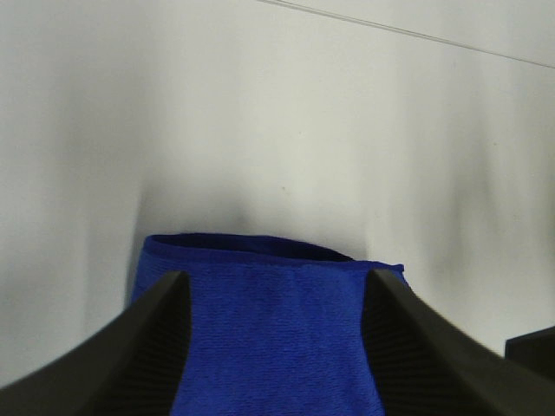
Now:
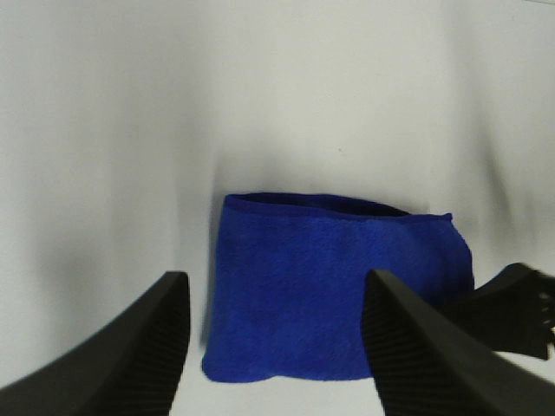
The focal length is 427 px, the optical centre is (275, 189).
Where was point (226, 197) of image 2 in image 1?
[147, 238]
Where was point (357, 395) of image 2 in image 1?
out of view
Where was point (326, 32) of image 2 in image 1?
[272, 60]
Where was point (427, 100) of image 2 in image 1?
[371, 138]
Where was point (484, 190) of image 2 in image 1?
[424, 233]
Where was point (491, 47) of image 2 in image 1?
[433, 88]
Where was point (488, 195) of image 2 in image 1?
[428, 238]
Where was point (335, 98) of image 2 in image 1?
[278, 131]
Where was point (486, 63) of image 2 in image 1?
[429, 105]
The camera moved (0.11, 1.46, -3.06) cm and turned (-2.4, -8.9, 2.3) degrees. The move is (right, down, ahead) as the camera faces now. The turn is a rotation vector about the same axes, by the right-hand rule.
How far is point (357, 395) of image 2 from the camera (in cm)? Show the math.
Match in image 1: out of view, so can't triangulate
Depth by eye ≈ 30.4 cm
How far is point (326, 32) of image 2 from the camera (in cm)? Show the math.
Match in image 1: (272, 60)
Lens distortion: small
With the camera's turn undone = (272, 60) rotated by (2.4, 8.9, -2.3) degrees = (334, 38)
Shift in x = 334 − 326 = 8 px, too small to triangulate
Depth by eye ≈ 30.8 cm
